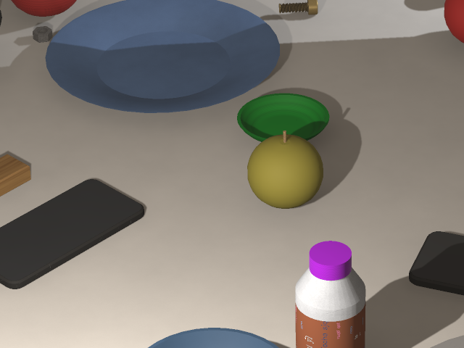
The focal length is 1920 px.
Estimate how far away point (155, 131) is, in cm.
168.7
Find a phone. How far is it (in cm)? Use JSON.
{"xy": [62, 230], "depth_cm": 155.0}
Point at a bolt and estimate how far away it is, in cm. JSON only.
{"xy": [301, 7], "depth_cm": 184.9}
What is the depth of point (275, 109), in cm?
170.1
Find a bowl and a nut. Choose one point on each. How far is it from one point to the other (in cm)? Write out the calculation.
Bowl: pixel (283, 116), depth ≈ 169.5 cm
Nut: pixel (42, 34), depth ≈ 182.0 cm
Difference in the image plane ≈ 23.9 cm
Depth difference = 182.0 - 169.5 = 12.5 cm
Distance = √(difference in the image plane² + depth difference²) = √(23.9² + 12.5²) = 27.0 cm
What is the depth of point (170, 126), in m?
1.693
